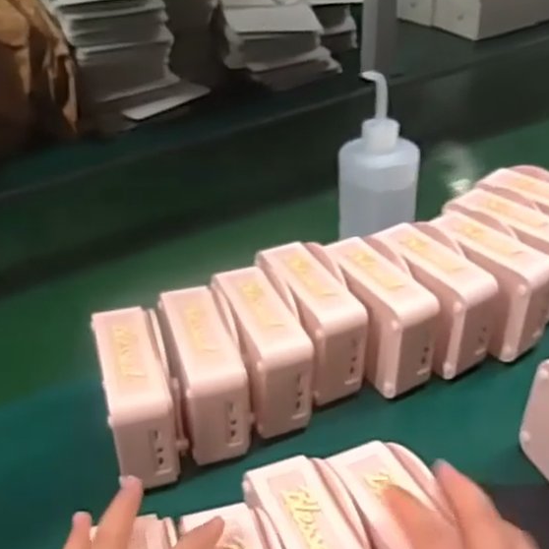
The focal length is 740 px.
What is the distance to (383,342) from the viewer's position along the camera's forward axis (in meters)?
0.62

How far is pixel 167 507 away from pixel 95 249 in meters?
0.64

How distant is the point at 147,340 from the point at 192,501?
0.419 feet

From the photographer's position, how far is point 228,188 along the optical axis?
120.6 centimetres

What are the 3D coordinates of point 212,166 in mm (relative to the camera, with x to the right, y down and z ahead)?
(-101, -170, 1187)

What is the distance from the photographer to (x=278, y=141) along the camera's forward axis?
3.994 feet

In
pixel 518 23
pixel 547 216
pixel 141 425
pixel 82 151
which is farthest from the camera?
pixel 518 23

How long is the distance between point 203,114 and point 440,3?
1.643ft

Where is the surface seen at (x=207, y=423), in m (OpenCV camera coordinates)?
(-0.052, 0.115, 0.556)

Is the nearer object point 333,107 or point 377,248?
point 377,248

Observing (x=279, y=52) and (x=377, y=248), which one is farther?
(x=279, y=52)

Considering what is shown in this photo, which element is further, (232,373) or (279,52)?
(279,52)

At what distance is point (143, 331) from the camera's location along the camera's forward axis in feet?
1.89

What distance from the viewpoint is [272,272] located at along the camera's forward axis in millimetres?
628

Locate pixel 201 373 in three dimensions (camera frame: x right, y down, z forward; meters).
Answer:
(-0.055, 0.074, 0.539)

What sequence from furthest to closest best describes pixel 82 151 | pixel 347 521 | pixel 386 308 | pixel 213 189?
pixel 213 189
pixel 82 151
pixel 386 308
pixel 347 521

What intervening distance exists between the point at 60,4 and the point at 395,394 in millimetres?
723

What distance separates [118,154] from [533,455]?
0.75 meters

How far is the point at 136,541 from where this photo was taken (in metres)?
0.42

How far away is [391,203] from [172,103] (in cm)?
51.7

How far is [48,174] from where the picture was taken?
1.04 metres

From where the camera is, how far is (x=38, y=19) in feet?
3.33

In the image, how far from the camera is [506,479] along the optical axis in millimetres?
574
